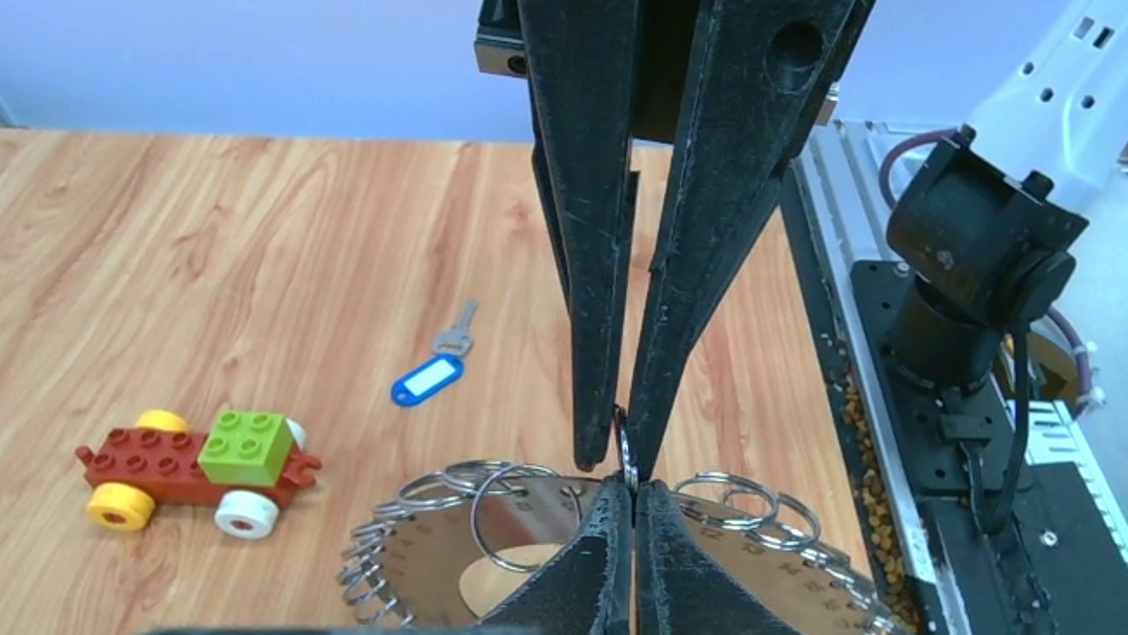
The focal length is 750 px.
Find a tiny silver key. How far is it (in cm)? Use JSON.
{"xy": [454, 341], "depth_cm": 47.8}
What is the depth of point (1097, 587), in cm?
38.8
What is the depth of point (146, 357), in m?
0.457
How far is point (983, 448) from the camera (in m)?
0.436
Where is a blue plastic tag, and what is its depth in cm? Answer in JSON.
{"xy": [428, 379], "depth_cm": 45.6}
